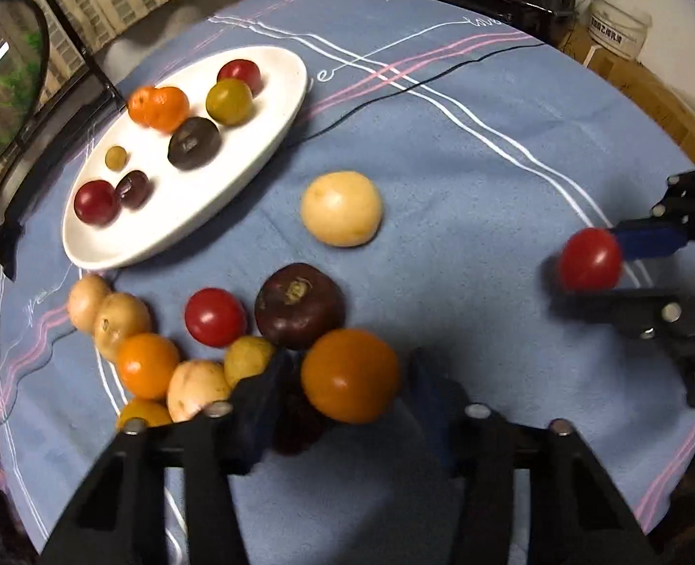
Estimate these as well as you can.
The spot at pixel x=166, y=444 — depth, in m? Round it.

Approximately 0.06 metres.

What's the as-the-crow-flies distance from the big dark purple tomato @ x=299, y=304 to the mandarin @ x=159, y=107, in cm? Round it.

Just about 24 centimetres.

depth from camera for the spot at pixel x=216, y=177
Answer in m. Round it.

Maybe 0.18 metres.

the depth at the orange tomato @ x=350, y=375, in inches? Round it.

Approximately 4 inches.

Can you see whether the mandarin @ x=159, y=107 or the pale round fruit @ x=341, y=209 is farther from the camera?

the mandarin

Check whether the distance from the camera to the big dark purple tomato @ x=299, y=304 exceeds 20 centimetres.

nope

